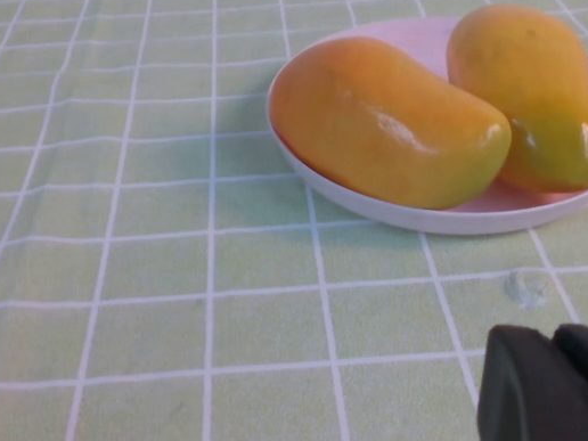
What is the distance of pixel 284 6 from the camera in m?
0.51

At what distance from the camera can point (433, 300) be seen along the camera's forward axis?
0.931 ft

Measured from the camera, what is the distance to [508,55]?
31.6cm

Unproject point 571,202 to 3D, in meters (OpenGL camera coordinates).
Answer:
(0.117, 0.008, -0.296)

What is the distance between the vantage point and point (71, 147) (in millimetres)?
379

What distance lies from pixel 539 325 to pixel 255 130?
18.6cm

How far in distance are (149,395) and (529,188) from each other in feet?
0.61

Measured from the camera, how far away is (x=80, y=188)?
0.35 metres

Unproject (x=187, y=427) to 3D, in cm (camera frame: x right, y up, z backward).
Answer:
(-3.8, -7.4, -24.3)

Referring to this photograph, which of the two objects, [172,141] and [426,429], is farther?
[172,141]

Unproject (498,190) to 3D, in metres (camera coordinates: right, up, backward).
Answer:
(0.095, 0.014, -0.323)

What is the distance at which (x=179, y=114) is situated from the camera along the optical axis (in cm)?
40.1

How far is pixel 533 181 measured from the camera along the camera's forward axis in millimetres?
304

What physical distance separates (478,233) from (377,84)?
7.8cm

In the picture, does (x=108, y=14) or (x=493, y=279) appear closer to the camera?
(x=493, y=279)

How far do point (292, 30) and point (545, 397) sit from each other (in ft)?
1.38

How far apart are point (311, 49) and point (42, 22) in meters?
0.26

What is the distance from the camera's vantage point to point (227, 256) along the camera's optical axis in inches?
12.15

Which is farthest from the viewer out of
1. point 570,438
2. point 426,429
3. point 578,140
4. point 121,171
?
point 121,171

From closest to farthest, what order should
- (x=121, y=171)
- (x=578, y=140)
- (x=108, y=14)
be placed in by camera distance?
(x=578, y=140)
(x=121, y=171)
(x=108, y=14)

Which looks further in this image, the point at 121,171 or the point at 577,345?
the point at 121,171

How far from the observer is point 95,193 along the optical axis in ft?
1.14

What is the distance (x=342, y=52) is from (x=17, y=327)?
7.20 inches
